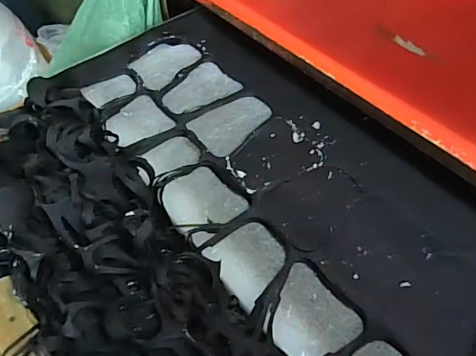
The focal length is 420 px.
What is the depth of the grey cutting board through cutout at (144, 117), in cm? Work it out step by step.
Endpoints: (119, 144), (162, 112)
Actual size ~ 8.4 cm
Size in pixels = sqrt((162 - 119)**2 + (144 - 112)**2) = 54 px
Distance = focal length * actual size / size in pixels = 420 * 8.4 / 54 = 65.3 cm
